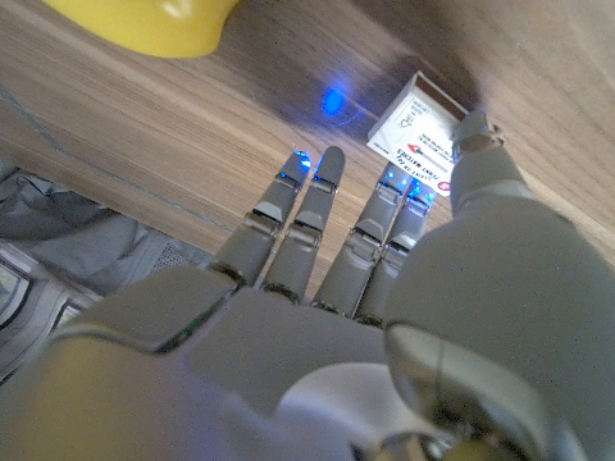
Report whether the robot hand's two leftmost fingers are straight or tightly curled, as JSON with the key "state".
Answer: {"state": "straight"}
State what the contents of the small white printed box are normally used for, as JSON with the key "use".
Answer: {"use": "lighting fires or candles"}
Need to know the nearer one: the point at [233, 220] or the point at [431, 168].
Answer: Going with the point at [431, 168].
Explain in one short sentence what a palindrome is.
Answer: A palindrome is a word or phrase that reads the same forwards and backwards.
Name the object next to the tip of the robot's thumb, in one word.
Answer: Matchbox
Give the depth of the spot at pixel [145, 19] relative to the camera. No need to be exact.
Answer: Around 5in.
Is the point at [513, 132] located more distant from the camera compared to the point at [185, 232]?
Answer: no
